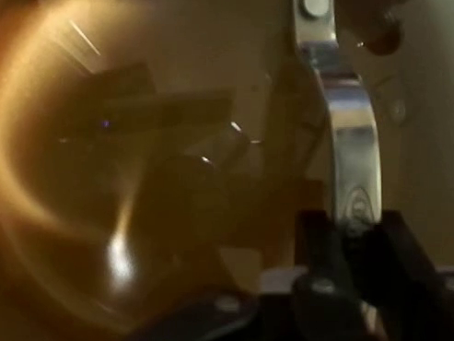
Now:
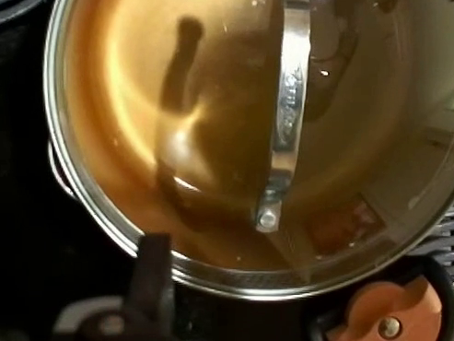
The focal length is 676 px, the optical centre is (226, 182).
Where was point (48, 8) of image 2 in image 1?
out of view
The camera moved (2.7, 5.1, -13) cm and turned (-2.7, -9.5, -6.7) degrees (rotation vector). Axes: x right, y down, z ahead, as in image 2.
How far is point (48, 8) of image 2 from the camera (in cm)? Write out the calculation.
Match in image 1: out of view, so can't triangulate
Estimated depth ≈ 45.5 cm
